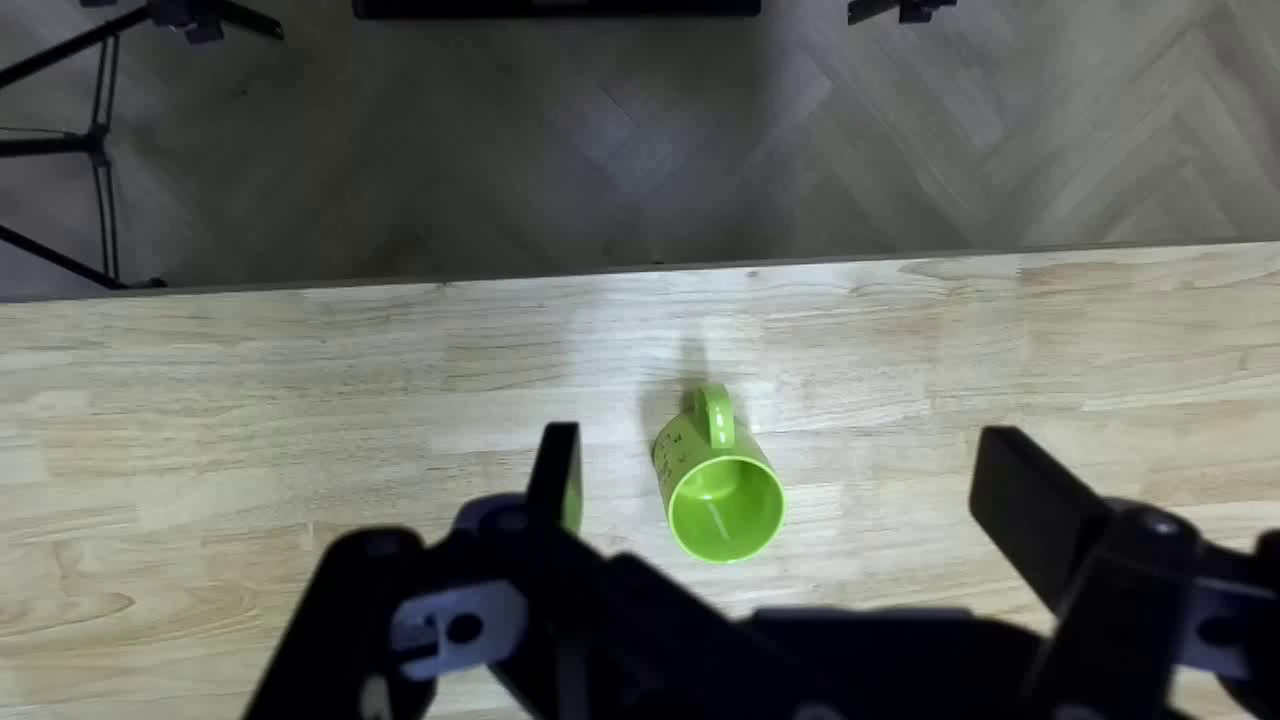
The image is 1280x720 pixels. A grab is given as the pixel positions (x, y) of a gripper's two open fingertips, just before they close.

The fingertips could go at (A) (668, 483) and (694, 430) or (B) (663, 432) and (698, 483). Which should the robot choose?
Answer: B

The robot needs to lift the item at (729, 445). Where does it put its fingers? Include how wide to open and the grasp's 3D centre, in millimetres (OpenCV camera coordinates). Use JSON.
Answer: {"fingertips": [[649, 493], [756, 433]], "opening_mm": 90, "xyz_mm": [44, 73, 537]}

